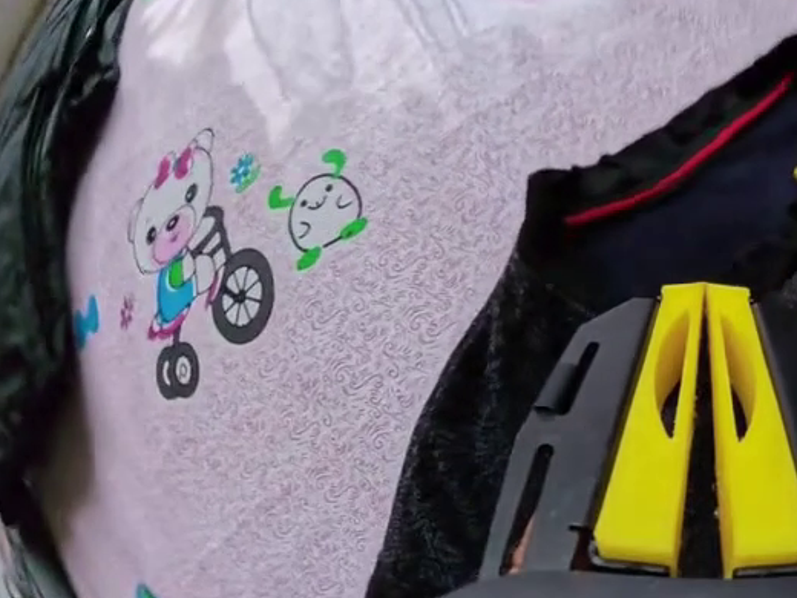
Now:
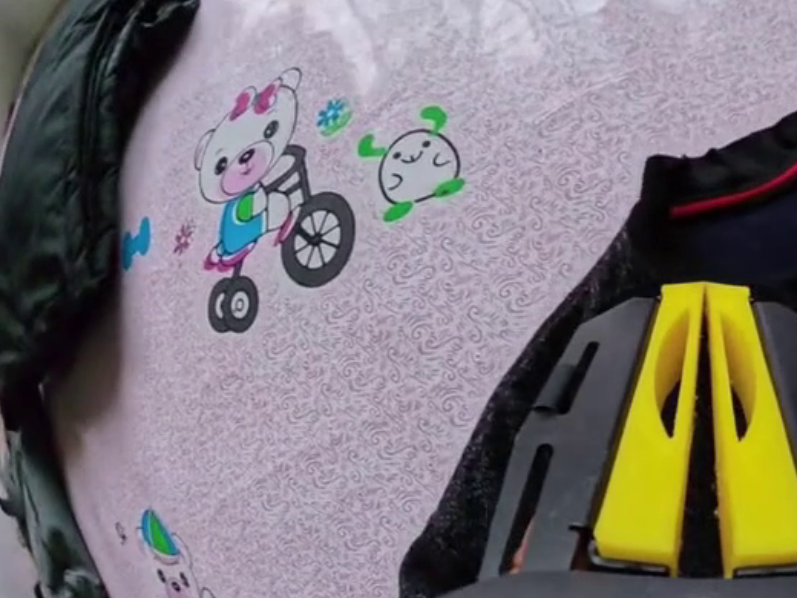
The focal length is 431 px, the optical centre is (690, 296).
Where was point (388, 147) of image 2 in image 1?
[295, 196]
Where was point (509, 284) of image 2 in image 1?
[418, 316]
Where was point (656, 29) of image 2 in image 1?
[543, 40]
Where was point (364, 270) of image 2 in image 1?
[285, 321]
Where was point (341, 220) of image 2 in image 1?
[260, 274]
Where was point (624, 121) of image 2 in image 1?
[511, 138]
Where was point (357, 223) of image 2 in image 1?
[275, 275]
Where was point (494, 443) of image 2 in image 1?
[422, 476]
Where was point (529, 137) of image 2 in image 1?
[423, 166]
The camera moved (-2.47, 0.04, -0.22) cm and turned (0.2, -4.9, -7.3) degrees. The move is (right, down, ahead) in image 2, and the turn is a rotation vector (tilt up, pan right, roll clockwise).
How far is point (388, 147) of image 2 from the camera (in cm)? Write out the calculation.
Same point in image 1: (295, 196)
Lens distortion: too large to triangulate
Estimated depth: about 17.5 cm
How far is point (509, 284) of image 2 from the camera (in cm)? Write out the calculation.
Same point in image 1: (418, 316)
Lens distortion: too large to triangulate
Estimated depth: about 17.9 cm
